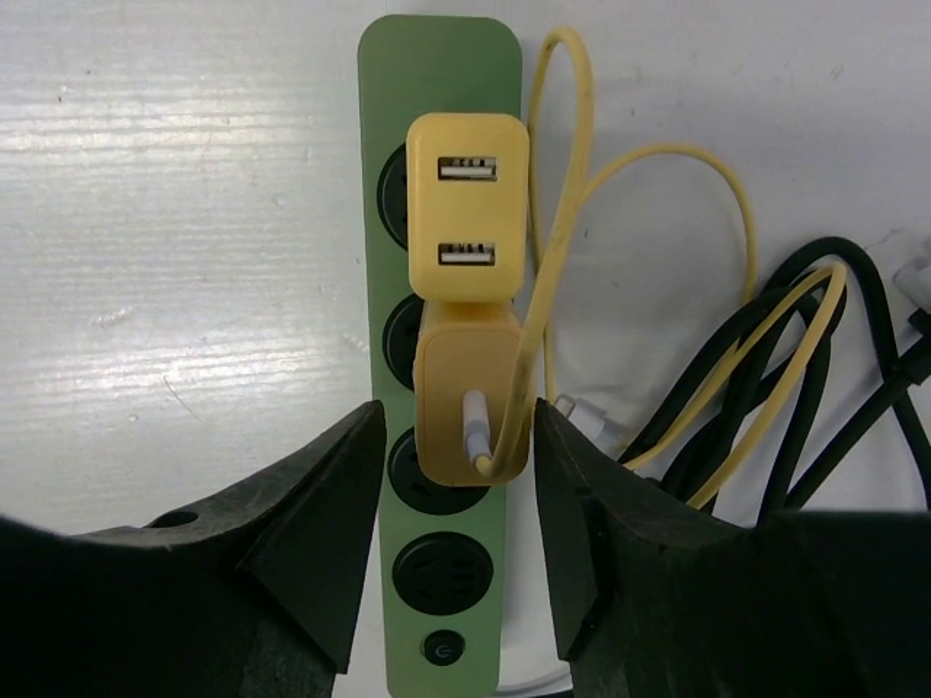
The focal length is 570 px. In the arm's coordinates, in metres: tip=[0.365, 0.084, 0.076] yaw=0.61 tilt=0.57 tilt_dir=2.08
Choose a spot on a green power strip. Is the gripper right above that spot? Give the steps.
Green power strip: at (422, 64)
Spot straight below the gripper: (456, 416)
Error right in the picture ≈ -0.008 m
Error up in the picture ≈ 0.088 m
Picture right, in the arm's axes = (cos(yaw), sin(yaw)) = (cos(0.61), sin(0.61)) = (0.820, 0.573)
Picture up, in the arm's axes = (-sin(yaw), cos(yaw)) = (-0.573, 0.820)
Move = error right * picture right + error up * picture up = -0.008 * (0.820, 0.573) + 0.088 * (-0.573, 0.820) = (-0.057, 0.068) m
New position = tip + move = (0.365, 0.084) + (-0.057, 0.068) = (0.308, 0.152) m
Distance to move = sqrt((-0.057)^2 + 0.068^2) = 0.089 m
Lined up (within 0.02 m)? 0.089 >= 0.02, so no
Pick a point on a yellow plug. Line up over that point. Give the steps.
Yellow plug: at (467, 159)
Spot straight below the gripper: (456, 416)
Error right in the picture ≈ 0.003 m
Error up in the picture ≈ 0.064 m
Picture right, in the arm's axes = (cos(yaw), sin(yaw)) = (cos(0.61), sin(0.61)) = (0.820, 0.573)
Picture up, in the arm's axes = (-sin(yaw), cos(yaw)) = (-0.573, 0.820)
Move = error right * picture right + error up * picture up = 0.003 * (0.820, 0.573) + 0.064 * (-0.573, 0.820) = (-0.034, 0.054) m
New position = tip + move = (0.365, 0.084) + (-0.034, 0.054) = (0.331, 0.138) m
Distance to move = sqrt((-0.034)^2 + 0.054^2) = 0.064 m
Lined up before moving (within 0.02 m)? 0.064 >= 0.02, so no
